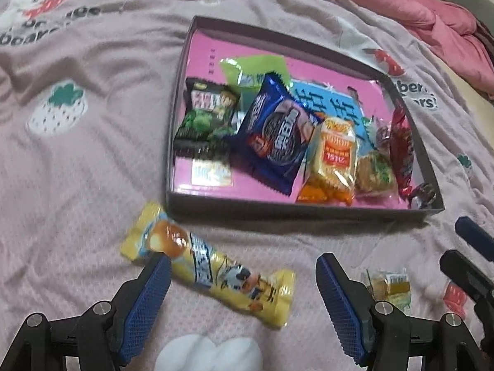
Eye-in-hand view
is the yellow snack bar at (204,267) down or up from the glossy blue foil biscuit pack in the photo? one word answer Down
with the yellow snack bar as reference, is the glossy pink tray liner up or down in the image Up
Is the width of the glossy blue foil biscuit pack small enough for fingers that open to 1.4 inches? Write 1 for yes and 0 for no. 0
To get the glossy pink tray liner over to the yellow snack bar, would it have to move closer to the camera or farther from the camera? Closer
